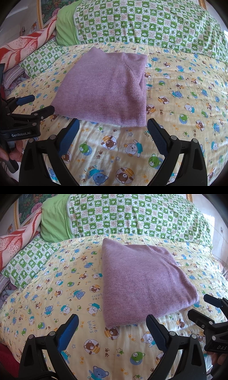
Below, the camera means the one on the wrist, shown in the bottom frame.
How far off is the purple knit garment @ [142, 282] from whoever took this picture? 189 mm.
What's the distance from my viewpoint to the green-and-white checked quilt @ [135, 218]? 394 mm.
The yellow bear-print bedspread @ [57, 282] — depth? 297 mm.
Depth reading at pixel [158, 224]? 401 mm.
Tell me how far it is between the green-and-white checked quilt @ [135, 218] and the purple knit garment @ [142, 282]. 474 mm.
